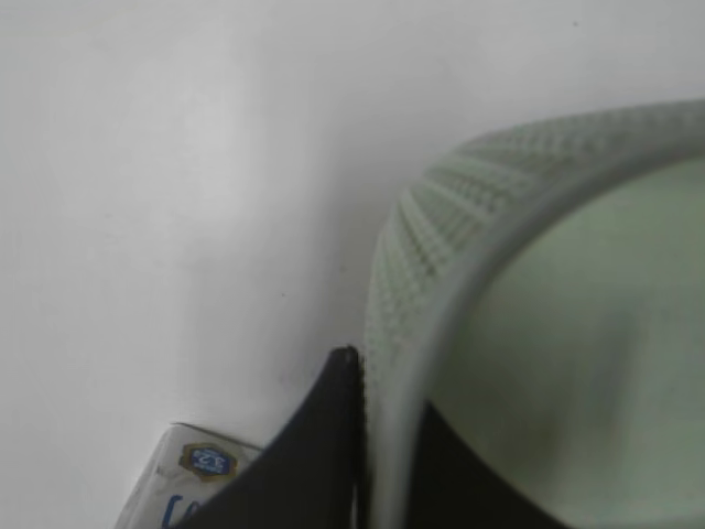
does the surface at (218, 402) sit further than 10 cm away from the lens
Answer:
Yep
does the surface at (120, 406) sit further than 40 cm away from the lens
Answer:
Nope
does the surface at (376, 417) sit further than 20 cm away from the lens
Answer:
Nope
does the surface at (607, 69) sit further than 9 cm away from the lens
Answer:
Yep
